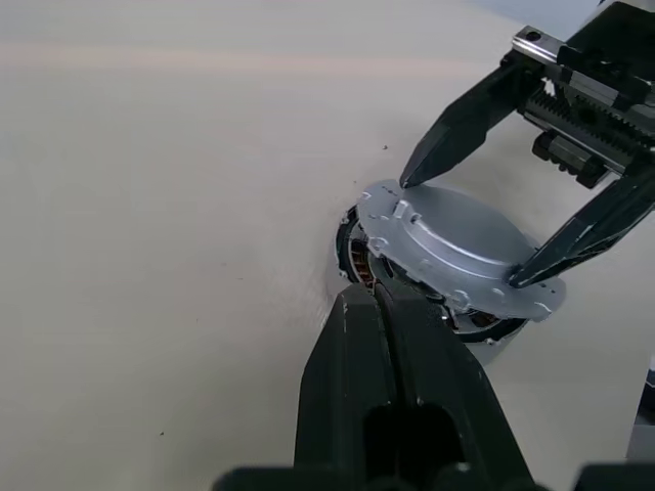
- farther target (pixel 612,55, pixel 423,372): pixel 612,55
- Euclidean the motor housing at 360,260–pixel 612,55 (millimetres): 122
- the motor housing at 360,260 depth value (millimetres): 162
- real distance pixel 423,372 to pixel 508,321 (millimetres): 101
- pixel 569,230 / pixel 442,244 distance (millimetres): 45
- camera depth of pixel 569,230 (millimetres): 143
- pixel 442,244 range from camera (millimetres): 148
